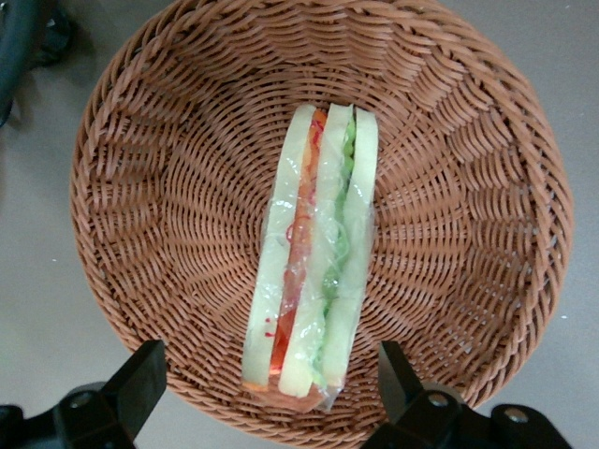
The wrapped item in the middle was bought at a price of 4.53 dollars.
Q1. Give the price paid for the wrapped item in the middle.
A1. 4.53 dollars

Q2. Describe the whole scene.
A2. A round brown basket sits on a plain grey surface, with a sandwich-like item in clear wrapping lying inside it. The item has pale bread-like layers with red-orange and green fillings between them. Two black gripper fingers show at the bottom of the view, and part of a dark object is at the upper left.

Q3. Camera-to-basket at (x=122, y=186) range?
A3. about 0.243m

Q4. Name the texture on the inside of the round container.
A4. Woven, wicker-like

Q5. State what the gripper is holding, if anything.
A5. Nothing; the fingers are open

Q6. What depth would a depth sensor at the camera report for the spot at (x=322, y=230)?
A6. about 0.174m

Q7. If I'm looking through this camera, how far away is the sandwich at (x=314, y=271)?
A7. about 0.171m

Q8. Am I right that the spot at (x=145, y=266) is closer to the camera than the spot at (x=289, y=40), or not? True or false?
A8. false

